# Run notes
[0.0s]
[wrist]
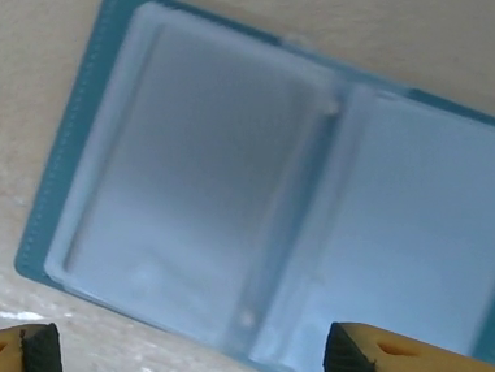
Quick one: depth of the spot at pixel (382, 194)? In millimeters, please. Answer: Its depth is about 166 mm.
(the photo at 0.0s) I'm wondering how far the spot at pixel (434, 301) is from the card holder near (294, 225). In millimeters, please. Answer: They're about 50 mm apart.
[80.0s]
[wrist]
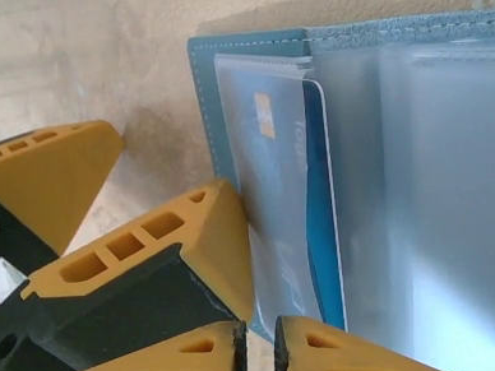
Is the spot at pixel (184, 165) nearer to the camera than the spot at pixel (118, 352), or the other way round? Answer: The spot at pixel (118, 352) is the nearer one.
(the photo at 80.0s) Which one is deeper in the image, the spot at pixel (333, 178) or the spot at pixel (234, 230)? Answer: The spot at pixel (234, 230) is the farther one.
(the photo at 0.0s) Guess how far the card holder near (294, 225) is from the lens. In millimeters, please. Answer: About 166 mm.
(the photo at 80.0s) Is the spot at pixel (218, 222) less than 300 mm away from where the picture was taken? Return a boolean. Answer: true
